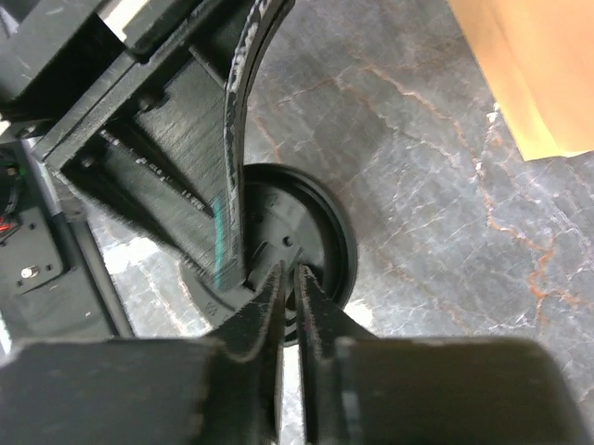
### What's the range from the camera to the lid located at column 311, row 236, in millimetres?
151

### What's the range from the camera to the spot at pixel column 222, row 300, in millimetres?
162

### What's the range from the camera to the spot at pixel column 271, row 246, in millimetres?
159

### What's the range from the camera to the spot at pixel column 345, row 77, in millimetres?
244

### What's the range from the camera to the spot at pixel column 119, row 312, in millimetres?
318

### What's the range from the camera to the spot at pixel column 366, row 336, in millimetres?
78

